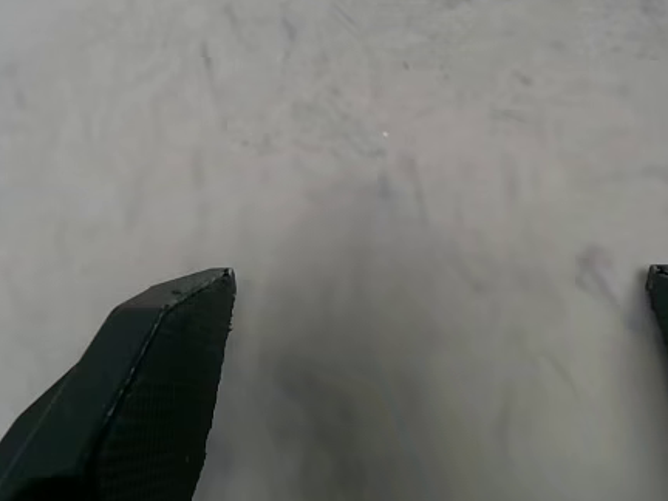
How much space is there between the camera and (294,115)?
115 mm

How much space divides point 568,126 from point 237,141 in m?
0.060

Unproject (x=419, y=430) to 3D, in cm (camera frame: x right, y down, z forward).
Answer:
(1.2, 2.4, 8.2)

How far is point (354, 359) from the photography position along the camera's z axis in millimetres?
89

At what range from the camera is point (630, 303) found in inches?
3.27

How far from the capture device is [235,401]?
0.279 ft

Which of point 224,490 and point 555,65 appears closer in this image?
point 224,490

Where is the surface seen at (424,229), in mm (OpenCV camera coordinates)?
(15, -3, 98)

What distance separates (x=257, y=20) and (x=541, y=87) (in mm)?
61

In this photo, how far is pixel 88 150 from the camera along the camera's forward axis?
0.120 metres

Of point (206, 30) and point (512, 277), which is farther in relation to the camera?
point (206, 30)

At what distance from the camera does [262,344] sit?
0.297 feet

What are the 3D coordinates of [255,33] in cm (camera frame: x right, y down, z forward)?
(-1.6, -4.5, 12.6)

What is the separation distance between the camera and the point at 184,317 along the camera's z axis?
8.5cm

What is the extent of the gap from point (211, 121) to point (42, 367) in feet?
0.173

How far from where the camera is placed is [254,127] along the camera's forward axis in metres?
0.116

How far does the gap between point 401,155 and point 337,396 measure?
0.144 ft

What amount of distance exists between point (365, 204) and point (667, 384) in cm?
5.3

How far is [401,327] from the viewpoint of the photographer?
0.091 m

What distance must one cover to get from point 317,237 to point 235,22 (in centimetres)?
5.7

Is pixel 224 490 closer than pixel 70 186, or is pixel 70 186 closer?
pixel 224 490
